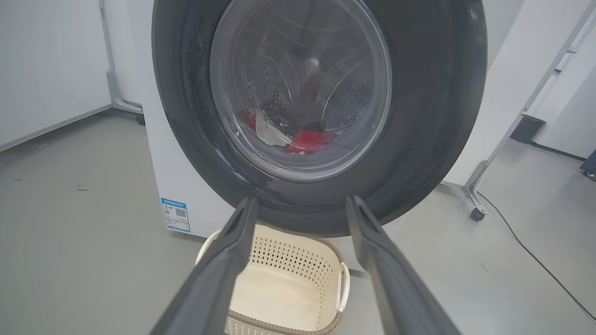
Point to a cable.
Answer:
[527,250]

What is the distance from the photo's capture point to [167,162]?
0.474m

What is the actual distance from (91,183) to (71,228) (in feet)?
0.504

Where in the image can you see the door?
(433, 116)

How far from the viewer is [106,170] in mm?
650

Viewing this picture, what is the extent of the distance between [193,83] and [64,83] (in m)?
0.728

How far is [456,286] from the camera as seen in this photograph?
67.4cm

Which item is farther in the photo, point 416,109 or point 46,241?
point 46,241

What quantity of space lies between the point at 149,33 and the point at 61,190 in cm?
49.7

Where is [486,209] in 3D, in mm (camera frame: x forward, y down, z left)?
(1037, 153, -875)

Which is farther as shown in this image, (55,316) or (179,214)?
(179,214)

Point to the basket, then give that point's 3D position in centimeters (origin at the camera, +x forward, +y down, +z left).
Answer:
(288, 253), at (54.8, 18.4, 2.5)

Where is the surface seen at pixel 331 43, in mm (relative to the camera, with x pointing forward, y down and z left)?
(370, -220, -53)

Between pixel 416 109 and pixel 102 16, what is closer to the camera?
pixel 416 109

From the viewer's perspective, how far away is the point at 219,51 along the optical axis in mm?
379

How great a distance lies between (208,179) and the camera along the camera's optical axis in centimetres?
42.6

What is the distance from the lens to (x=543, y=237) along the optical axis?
37.94 inches

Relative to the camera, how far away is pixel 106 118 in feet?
2.785

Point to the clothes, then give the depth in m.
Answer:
(309, 140), 0.452 m

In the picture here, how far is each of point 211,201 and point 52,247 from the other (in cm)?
33.7

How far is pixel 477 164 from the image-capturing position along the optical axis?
103.5cm
